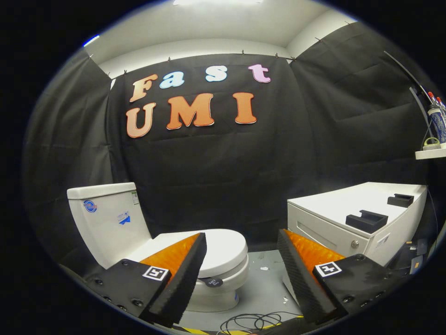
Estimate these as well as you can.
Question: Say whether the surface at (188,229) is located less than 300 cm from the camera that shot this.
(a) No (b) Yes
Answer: b

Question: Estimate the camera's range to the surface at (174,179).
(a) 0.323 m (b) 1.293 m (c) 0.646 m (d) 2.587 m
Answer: b

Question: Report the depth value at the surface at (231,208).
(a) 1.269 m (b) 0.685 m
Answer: a

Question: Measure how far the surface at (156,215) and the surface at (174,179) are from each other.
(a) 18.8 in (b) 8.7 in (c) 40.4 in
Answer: a

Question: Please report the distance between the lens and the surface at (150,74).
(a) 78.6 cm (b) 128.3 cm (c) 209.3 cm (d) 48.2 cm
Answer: b

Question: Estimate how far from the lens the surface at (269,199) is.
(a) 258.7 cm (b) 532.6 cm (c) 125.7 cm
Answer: c

